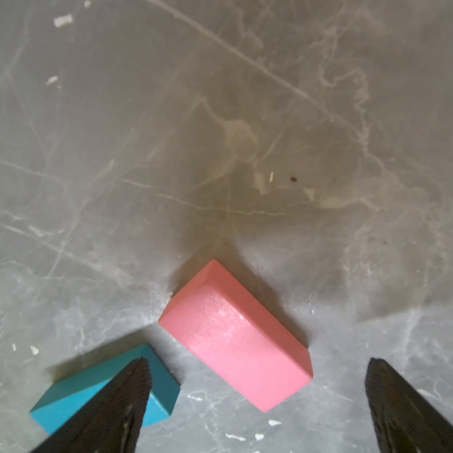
Q1. how far forward along the approach axis is the lowest light blue block at column 67, row 395 relative to the finger tips
Give it in cm. Just the number.
A1. 0.6

Q2. From the wrist camera view, how far is the pink block at column 213, row 316 from the fingertips? Give it in cm. Just the number.
A2. 2.5

Q3. Determine the left-right offset of the lowest light blue block at column 67, row 395 from the fingertips. Give it in cm. Just the number. Use signs: + is right.
A3. -8.2

